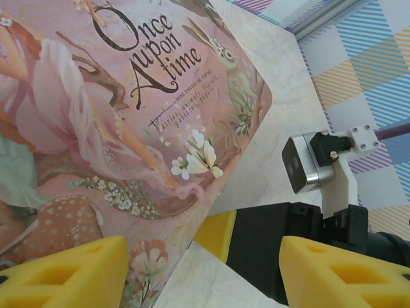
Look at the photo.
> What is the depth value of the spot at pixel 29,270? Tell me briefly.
Roughly 66 millimeters.
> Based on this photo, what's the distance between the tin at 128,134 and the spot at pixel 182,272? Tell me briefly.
Around 147 millimeters.
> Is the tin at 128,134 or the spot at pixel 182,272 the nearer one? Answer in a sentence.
The tin at 128,134 is in front.
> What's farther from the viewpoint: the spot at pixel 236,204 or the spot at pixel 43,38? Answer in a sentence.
The spot at pixel 236,204 is more distant.
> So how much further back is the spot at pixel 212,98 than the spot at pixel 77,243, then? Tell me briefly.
By about 76 millimeters.
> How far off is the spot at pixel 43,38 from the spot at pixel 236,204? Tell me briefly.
Roughly 235 millimeters.
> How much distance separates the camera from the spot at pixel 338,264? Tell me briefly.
Looks like 70 millimeters.
